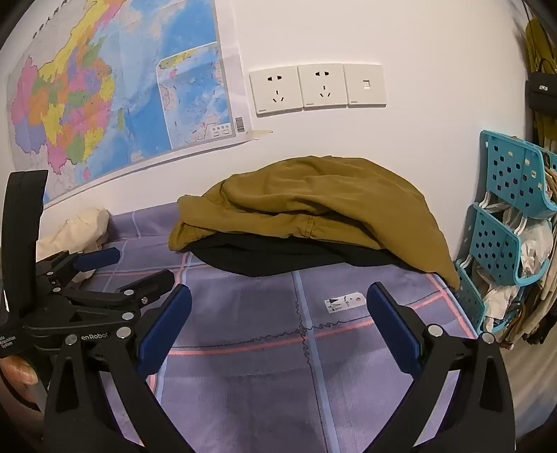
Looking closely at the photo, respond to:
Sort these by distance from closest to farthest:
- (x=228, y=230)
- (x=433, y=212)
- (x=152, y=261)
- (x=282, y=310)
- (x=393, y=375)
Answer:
(x=393, y=375) → (x=282, y=310) → (x=228, y=230) → (x=152, y=261) → (x=433, y=212)

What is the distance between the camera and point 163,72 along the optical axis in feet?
0.962

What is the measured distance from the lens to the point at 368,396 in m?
0.122

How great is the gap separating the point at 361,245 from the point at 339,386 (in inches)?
5.63

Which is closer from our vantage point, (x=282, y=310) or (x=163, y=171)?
(x=282, y=310)

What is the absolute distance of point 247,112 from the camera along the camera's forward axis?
347 mm

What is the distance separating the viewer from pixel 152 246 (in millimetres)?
334

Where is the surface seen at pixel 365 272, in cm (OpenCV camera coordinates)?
(9.4, 5.0, 22.0)

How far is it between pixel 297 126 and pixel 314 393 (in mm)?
384

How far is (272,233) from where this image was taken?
0.773 feet

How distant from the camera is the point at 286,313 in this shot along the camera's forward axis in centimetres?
20.0

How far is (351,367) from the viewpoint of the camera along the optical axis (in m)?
0.145

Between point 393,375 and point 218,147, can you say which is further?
point 218,147

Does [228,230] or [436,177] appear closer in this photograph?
[228,230]

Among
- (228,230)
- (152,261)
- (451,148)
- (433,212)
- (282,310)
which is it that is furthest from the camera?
(433,212)

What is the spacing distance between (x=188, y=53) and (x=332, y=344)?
48.3 centimetres

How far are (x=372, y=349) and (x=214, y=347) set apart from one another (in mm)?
144

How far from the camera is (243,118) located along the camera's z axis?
13.88 inches

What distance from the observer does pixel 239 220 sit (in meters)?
0.253

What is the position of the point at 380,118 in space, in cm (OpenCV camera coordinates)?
(19.4, -20.3, 34.3)

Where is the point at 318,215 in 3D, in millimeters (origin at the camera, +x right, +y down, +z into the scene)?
(43, -12, 231)

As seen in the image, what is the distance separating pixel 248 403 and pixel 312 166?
288 millimetres

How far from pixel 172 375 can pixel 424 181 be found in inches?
22.10
